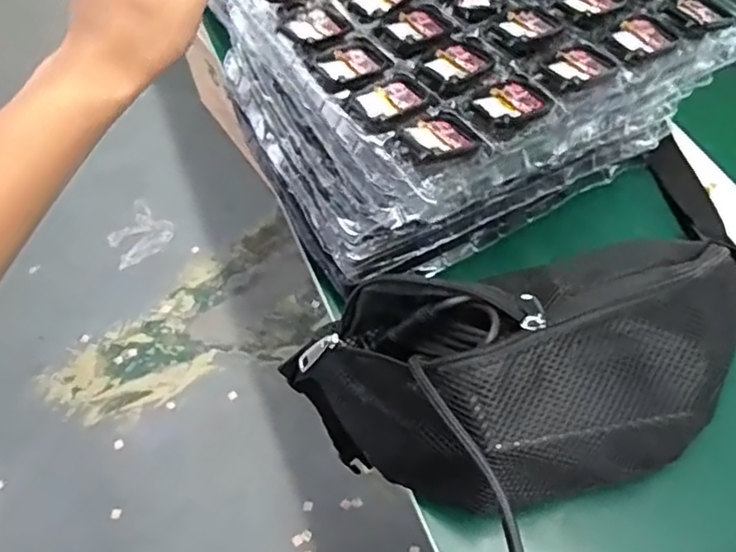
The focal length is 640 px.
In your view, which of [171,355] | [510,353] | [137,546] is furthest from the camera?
[171,355]

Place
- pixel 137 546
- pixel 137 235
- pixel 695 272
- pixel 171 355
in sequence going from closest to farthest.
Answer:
pixel 695 272
pixel 137 546
pixel 171 355
pixel 137 235

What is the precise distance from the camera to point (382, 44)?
432 millimetres

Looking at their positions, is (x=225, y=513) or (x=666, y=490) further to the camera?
(x=225, y=513)

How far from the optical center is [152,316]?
1.29 metres

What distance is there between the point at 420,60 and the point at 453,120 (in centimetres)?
5.4

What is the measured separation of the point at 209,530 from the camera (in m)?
1.08

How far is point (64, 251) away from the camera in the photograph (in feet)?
4.33

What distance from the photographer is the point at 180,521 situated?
1.09m

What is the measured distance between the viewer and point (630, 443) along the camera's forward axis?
35.6 cm

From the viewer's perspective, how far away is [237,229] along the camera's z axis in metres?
1.37

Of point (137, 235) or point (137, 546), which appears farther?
point (137, 235)

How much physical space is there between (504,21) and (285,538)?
0.91 m

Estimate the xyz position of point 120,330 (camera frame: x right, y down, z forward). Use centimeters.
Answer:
(-49.2, 10.9, 126.9)

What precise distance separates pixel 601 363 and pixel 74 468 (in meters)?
1.05

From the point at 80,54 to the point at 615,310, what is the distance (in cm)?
32.1

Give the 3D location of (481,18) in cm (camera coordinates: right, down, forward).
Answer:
(7.7, -17.5, 43.1)

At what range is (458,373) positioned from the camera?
333mm

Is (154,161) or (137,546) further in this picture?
(154,161)

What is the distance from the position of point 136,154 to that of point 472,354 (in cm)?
119.8

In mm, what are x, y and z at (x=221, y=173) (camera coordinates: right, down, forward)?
(-315, -221, 1373)

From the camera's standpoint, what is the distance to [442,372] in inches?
13.16

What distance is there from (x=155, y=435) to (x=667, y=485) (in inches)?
37.79
